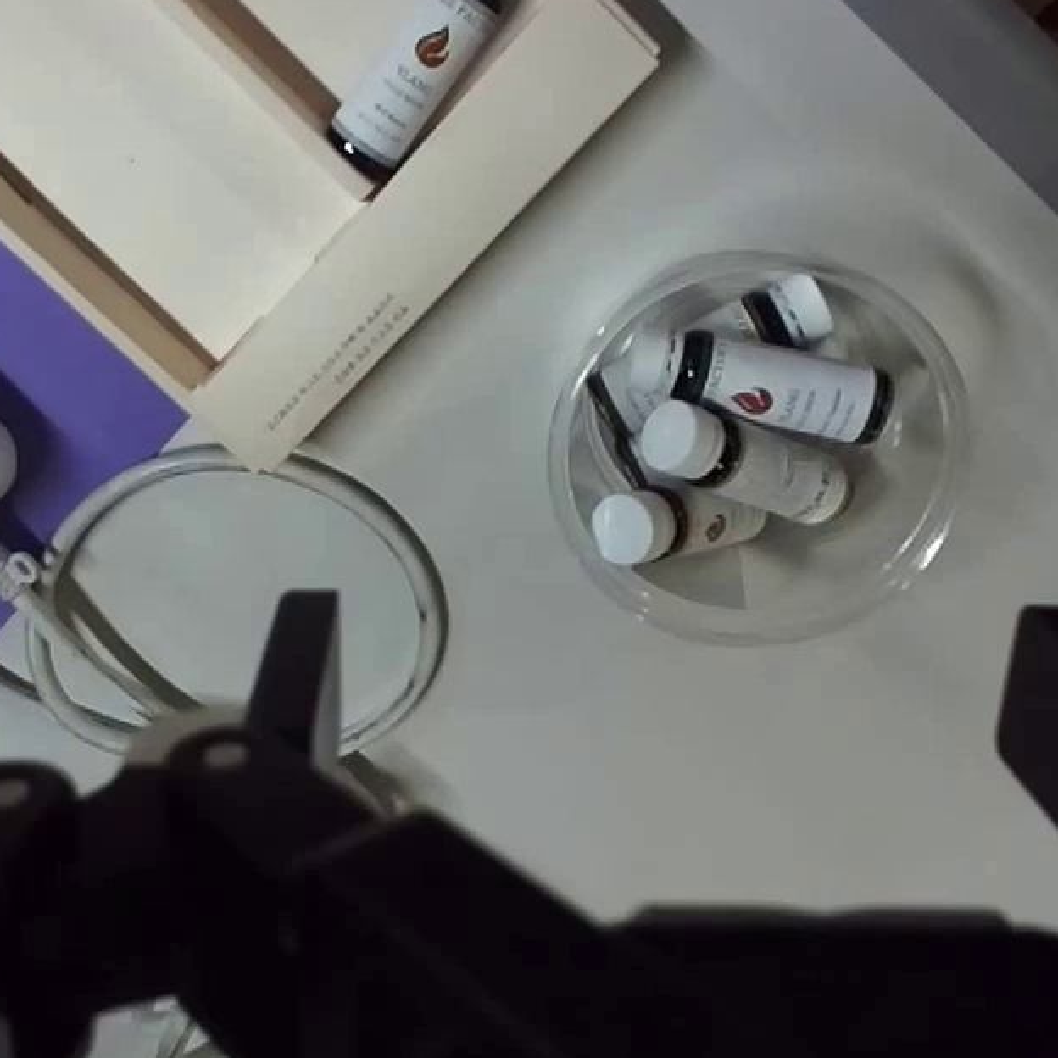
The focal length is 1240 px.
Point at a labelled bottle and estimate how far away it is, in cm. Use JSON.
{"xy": [790, 390], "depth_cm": 37.2}
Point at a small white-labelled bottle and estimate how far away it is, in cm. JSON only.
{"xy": [648, 523], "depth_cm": 36.5}
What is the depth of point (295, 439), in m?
0.412
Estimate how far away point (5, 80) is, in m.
0.407
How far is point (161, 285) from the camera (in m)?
0.425
